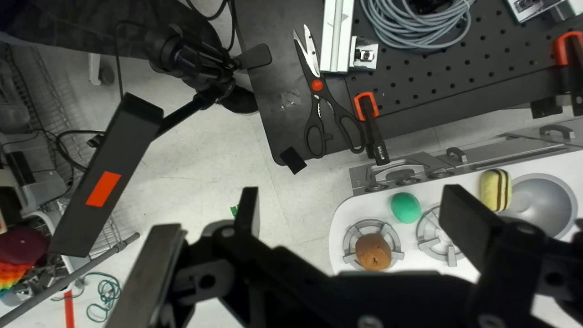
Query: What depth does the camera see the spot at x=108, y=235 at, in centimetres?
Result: 151.6
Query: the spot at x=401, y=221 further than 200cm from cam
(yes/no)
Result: No.
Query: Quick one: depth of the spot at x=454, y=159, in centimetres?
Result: 92.5
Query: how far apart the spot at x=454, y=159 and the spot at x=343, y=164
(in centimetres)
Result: 50.3
